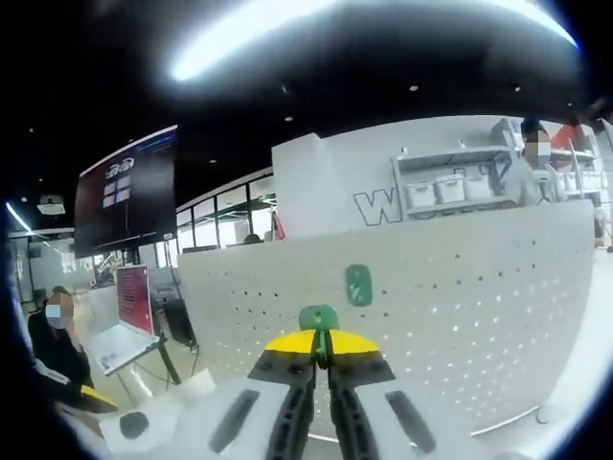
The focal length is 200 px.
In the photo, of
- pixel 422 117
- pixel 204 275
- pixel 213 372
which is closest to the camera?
pixel 204 275

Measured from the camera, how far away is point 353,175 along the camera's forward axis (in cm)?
268.8

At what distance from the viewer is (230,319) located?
0.898 ft

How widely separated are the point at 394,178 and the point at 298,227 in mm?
1475

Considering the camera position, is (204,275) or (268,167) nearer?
(204,275)

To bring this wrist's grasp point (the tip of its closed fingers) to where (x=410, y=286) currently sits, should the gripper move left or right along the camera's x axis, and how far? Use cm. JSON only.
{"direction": "right", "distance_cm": 7.7}

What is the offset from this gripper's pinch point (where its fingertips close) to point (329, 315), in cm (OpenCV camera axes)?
(-0.5, -0.4, -0.5)

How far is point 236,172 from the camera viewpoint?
370.2 cm

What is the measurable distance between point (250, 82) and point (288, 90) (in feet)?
1.497

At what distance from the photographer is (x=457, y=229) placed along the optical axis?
0.525 ft

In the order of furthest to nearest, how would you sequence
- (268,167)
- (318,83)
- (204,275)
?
(268,167) > (318,83) > (204,275)

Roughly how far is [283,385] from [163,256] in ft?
18.354

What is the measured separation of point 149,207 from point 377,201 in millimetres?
2538

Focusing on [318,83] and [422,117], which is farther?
[422,117]

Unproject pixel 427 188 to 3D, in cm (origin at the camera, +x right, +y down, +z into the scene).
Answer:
(110.4, -48.2, 181.9)

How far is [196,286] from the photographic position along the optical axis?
303mm

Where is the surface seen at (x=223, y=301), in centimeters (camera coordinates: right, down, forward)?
(-14.7, 10.1, 27.6)

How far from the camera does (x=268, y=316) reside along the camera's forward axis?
0.243m

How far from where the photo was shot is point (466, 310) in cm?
15.6

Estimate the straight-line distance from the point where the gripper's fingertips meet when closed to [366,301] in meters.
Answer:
0.079

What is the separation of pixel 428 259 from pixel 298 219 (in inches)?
105.91

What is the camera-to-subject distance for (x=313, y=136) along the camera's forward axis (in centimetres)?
270.3

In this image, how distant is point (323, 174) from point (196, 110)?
1.905 metres

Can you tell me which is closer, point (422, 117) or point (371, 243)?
point (371, 243)

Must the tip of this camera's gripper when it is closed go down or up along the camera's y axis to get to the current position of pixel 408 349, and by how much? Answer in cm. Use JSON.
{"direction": "down", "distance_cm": 6.8}

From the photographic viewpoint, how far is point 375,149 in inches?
100.14

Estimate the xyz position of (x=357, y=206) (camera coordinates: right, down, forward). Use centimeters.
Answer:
(52.2, -39.4, 269.9)
